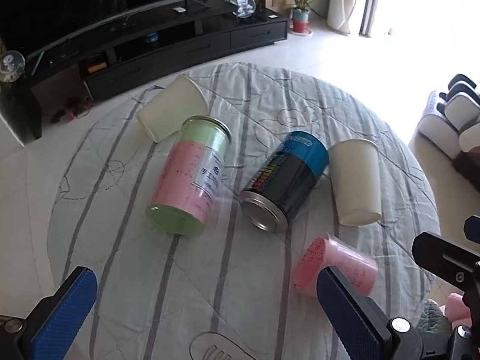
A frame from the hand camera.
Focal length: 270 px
how far apart the striped grey cloth located at x=202, y=329 and the white paper cup located at x=180, y=101
I need it in mm.
=> 287 millimetres
Width of the blue-and-black can located at x=274, y=194 please. I need it in mm.
=> 59 millimetres
From the camera, how far is the striped grey cloth located at x=202, y=329 in mm?
=> 244 millimetres
